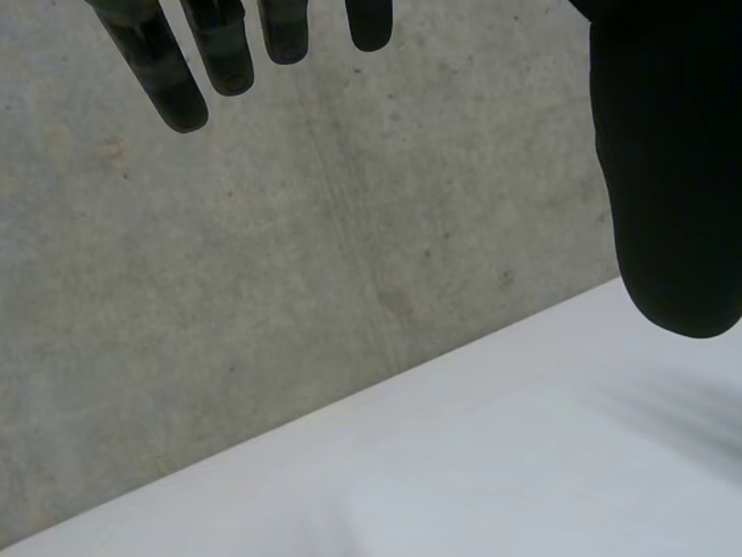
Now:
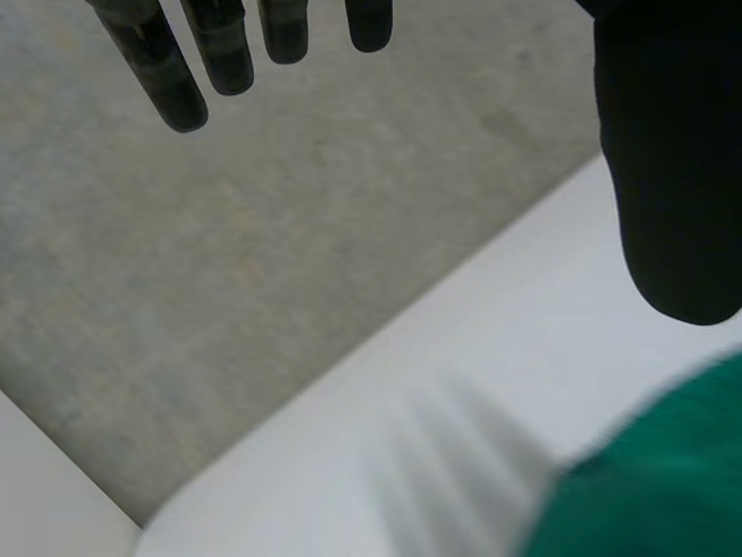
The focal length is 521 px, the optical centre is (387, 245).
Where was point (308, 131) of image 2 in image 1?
[236, 266]
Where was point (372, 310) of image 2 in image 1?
[241, 424]
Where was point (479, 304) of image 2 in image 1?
[321, 458]
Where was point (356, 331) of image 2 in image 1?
[221, 439]
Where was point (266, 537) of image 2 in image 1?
out of view
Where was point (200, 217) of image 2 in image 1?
[119, 311]
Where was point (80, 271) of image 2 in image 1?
out of view
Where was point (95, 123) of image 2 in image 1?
[57, 212]
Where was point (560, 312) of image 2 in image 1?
[366, 498]
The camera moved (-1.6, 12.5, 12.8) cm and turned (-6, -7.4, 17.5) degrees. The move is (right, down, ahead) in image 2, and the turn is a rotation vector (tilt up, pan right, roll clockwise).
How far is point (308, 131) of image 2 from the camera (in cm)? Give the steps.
Same point in image 1: (236, 266)
Lens distortion: small
Corrected for the turn = (236, 266) rotated by (6, 7.4, -17.5) degrees = (311, 245)
Parallax in y = 245 - 131 = 114 px
Pixels from centre = 245 - 245 = 0 px
Depth = (focal length × move down - pixels from centre × move ahead) / parallax = (521 × 12.5 - 0 × 12.8) / 114 = (6512.5 - 0) / 114 = 6512.5 / 114 = 57.1 cm
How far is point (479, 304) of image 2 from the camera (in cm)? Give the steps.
Same point in image 1: (321, 458)
Lens distortion: small
Corrected for the turn = (321, 458) rotated by (6, 7.4, -17.5) degrees = (445, 397)
Parallax in y = 397 - 304 = 93 px
Pixels from centre = 397 - 245 = 152 px
Depth = (focal length × move down - pixels from centre × move ahead) / parallax = (521 × 12.5 - 152 × 12.8) / 93 = (6512.5 - 1945.6) / 93 = 4566.9 / 93 = 49.1 cm
